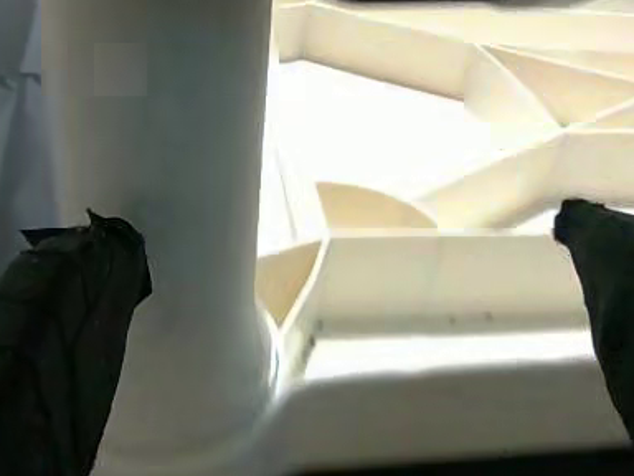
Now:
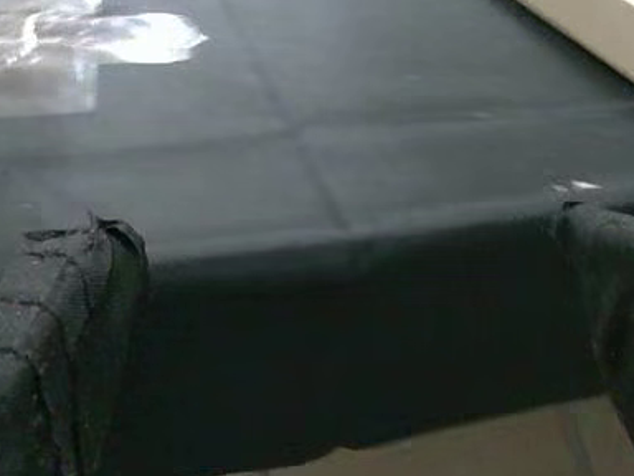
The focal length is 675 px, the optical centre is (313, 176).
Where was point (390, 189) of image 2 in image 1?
out of view
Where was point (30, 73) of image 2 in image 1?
out of view
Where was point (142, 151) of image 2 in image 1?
out of view
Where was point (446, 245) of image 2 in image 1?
out of view
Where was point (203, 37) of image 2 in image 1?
out of view
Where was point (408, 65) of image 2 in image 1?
hidden
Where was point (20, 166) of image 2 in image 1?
out of view
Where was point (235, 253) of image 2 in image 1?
out of view
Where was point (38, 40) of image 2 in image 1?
out of view
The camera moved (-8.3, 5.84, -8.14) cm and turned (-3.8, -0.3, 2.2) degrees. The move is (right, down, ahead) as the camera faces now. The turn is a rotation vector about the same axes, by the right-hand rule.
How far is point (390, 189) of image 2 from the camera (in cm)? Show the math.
In image 1: out of view, so can't triangulate
Depth ~ 23.4 cm
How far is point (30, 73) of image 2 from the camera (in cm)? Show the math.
In image 1: out of view, so can't triangulate
Depth ~ 27.9 cm
